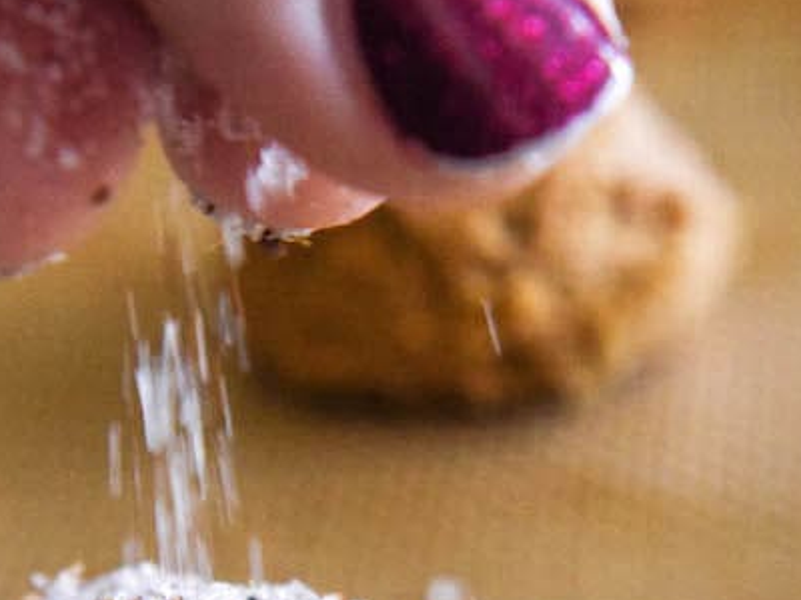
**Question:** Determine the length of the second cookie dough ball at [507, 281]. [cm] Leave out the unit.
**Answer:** 3.5

